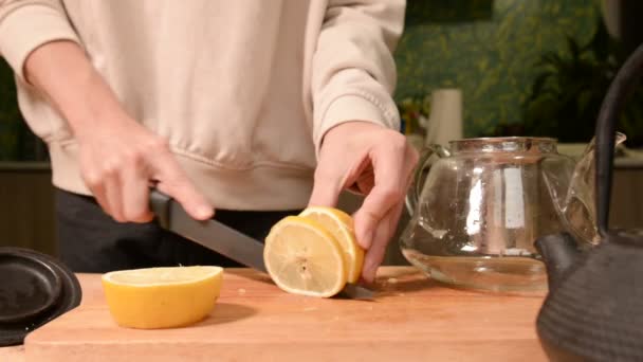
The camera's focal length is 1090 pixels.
Q1. Do you think the knife or the lemon at (162,295) is closer to the camera? Reply in plain English.
A1. The lemon is the nearer one.

Q2. How far would I have to move to get from the sweatshirt cuff at (354,113) to the lemon at (162,295) in a straight line? Reply in plain English.
A2. The distance is about 26.5 centimeters.

Q3. How far would I have to move to get from the spot at (436,209) to the knife at (223,239) in a straight line? Reply in plain English.
A3. Approximately 18.2 centimeters.

Q4. I want to know how far the glass teapot is from the camera. Reply in plain English.
A4. The depth is 88.5 centimeters.

Q5. What depth does the camera see the sweatshirt cuff at (354,113) at? Reply in plain English.
A5. Roughly 94.1 centimeters from the viewpoint.

Q6. Say the depth of the spot at (19,279). Reply in plain English.
A6. Roughly 85.1 centimeters.

